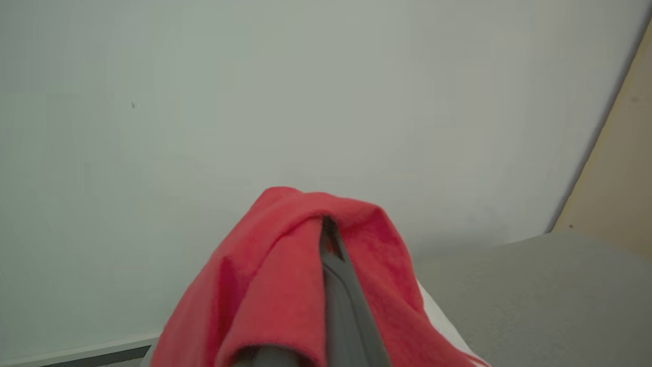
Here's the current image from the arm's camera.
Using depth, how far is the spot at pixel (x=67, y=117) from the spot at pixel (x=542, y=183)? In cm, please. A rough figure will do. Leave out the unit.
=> 125
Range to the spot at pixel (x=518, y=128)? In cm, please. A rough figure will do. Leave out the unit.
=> 72
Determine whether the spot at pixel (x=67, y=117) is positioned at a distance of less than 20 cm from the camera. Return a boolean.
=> False
